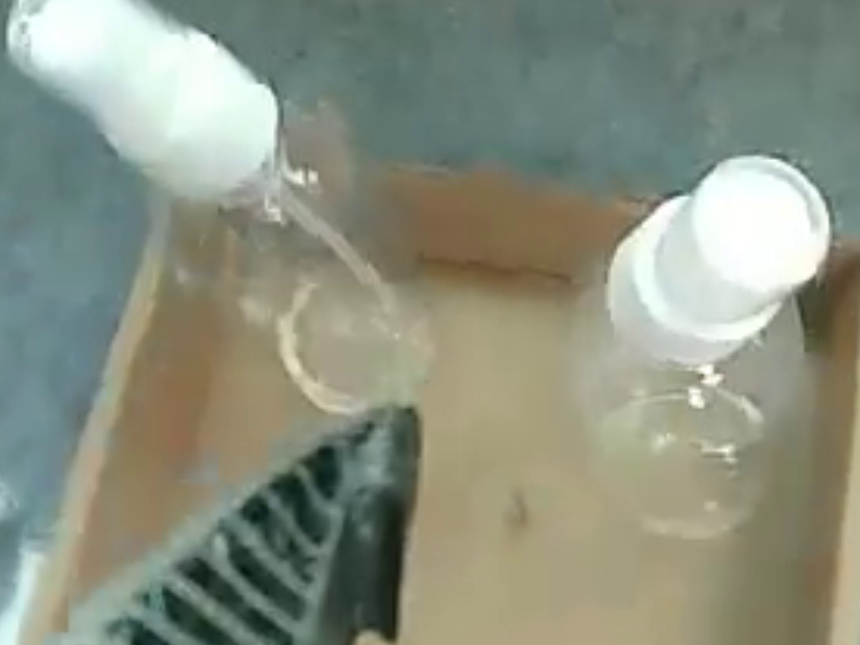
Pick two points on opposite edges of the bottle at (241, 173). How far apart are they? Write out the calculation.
Actual span ≈ 3.4 cm
Edges: (168, 229), (322, 113)
Span in pixels = sqrt((322 - 168)^2 + (229 - 113)^2) = 193 px
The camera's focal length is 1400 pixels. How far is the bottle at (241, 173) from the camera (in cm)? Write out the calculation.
Depth = focal length * actual span / span in pixels = 1400 * 3.4 / 193 = 24.7 cm
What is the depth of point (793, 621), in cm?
28.9
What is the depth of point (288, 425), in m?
0.315
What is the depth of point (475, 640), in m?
0.294
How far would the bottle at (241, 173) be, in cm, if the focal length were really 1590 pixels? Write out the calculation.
Depth = focal length * actual span / span in pixels = 1590 * 3.4 / 193 = 28.0 cm
